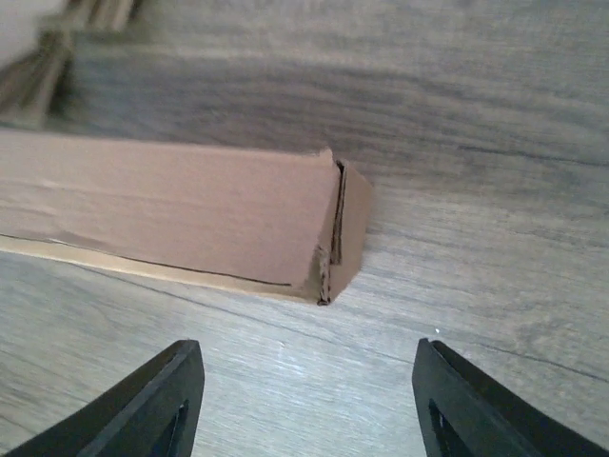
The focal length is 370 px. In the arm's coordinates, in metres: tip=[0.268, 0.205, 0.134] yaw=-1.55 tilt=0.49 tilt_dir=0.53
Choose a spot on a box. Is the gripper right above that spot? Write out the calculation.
Box: at (261, 223)
Going straight down, the gripper lands at: (361, 284)
Gap right in the image ~ -0.018 m
Gap up in the image ~ 0.035 m
Image right, in the arm's axes = (cos(yaw), sin(yaw)) = (cos(-1.55), sin(-1.55)) = (0.021, -1.000)
Image up, in the arm's axes = (-sin(yaw), cos(yaw)) = (1.000, 0.021)
Move = gap right * image right + gap up * image up = -0.018 * (0.021, -1.000) + 0.035 * (1.000, 0.021) = (0.035, 0.019) m
Target = tip + move = (0.268, 0.205) + (0.035, 0.019) = (0.303, 0.224) m
Length of the move = sqrt(0.035**2 + 0.019**2) = 0.040 m
Lined up (within 0.02 m)? 0.040 >= 0.02, so no
